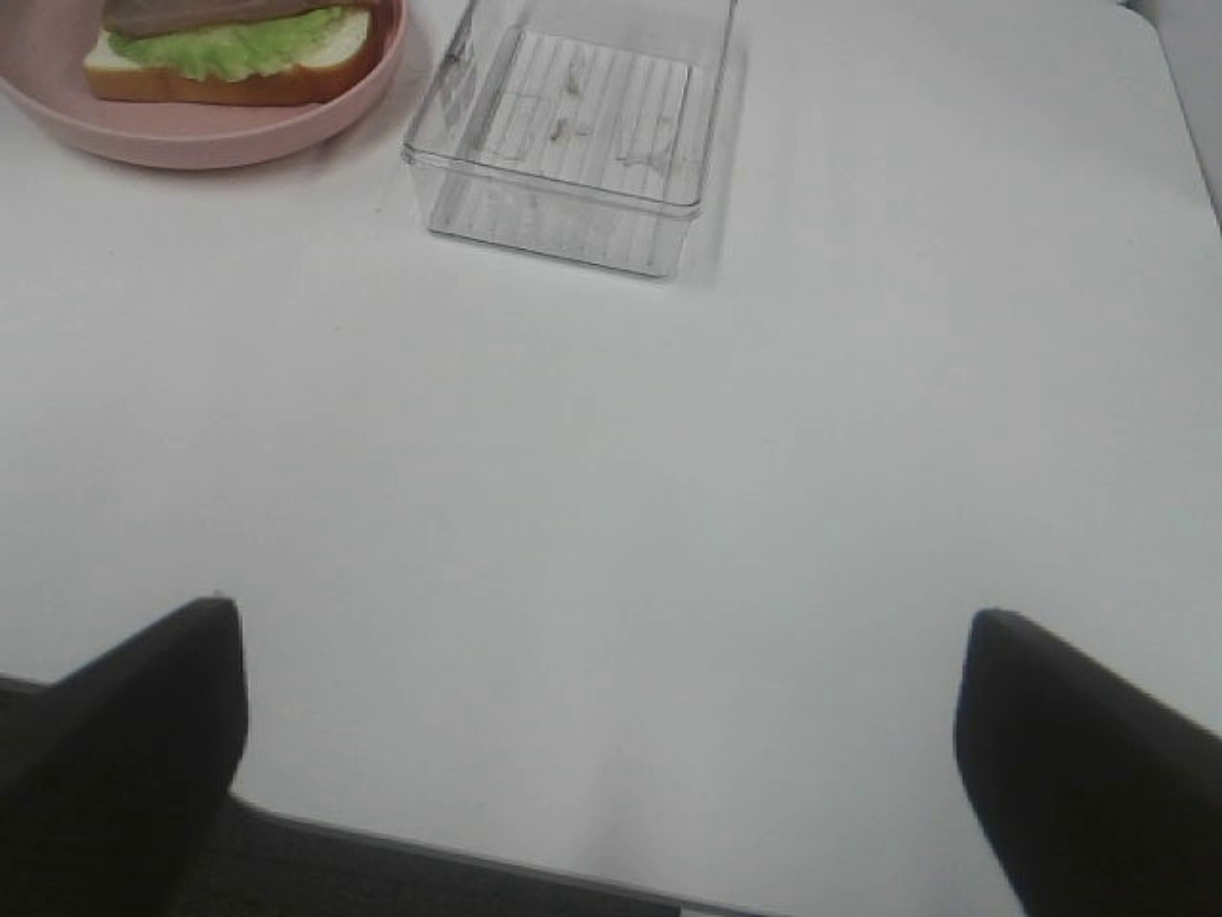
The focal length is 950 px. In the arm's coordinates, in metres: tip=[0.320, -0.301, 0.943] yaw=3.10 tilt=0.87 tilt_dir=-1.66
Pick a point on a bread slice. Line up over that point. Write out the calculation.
Bread slice: pixel (333, 67)
Where the gripper would land: (555, 842)
Offset right in the picture ≈ -0.118 m
Offset up in the picture ≈ 0.350 m
Picture right, in the arm's axes = (cos(yaw), sin(yaw)) = (cos(3.10), sin(3.10)) = (-0.999, 0.042)
Picture up, in the arm's axes = (-sin(yaw), cos(yaw)) = (-0.042, -0.999)
Move = offset right · picture right + offset up · picture up = -0.118 · (-0.999, 0.042) + 0.350 · (-0.042, -0.999) = (0.103, -0.355) m
Goal = tip + move = (0.320, -0.301) + (0.103, -0.355) = (0.423, -0.656) m
Length of the move = √(0.103² + (-0.355)²) = 0.370 m
Lined up already (within 0.02 m)? 0.370 ≥ 0.02, so no
